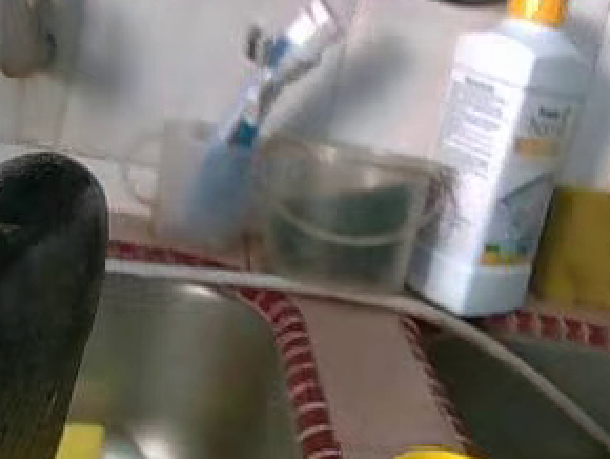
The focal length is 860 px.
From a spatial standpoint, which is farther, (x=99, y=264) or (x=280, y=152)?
(x=280, y=152)

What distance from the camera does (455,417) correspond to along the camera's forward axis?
456mm

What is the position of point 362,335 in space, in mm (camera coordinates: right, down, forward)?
(35, 63, 518)

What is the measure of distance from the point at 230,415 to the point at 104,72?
255 millimetres

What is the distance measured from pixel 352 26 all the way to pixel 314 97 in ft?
0.196

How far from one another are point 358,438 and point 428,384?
8.2 centimetres

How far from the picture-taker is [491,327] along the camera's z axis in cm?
60.1

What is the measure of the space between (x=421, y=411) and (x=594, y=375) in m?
0.232

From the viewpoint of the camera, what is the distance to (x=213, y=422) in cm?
55.6

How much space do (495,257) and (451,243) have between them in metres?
0.031

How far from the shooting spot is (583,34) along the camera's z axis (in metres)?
0.634

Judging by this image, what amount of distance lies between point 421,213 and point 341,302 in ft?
0.258

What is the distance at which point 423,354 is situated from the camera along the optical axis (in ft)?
1.702

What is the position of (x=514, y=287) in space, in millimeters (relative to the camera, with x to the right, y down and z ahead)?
(147, 40, 601)

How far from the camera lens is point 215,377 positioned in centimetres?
55.6

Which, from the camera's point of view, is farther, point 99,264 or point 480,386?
point 480,386

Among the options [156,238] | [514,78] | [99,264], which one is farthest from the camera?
[156,238]

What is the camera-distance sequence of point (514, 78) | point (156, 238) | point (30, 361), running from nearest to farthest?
point (30, 361) → point (514, 78) → point (156, 238)

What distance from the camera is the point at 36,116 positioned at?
1.984 feet

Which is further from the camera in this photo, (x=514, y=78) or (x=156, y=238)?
(x=156, y=238)

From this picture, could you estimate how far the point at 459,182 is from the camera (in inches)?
22.53

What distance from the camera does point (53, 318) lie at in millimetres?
84

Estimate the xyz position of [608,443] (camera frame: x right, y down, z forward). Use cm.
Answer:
(22.0, 15.4, 62.8)
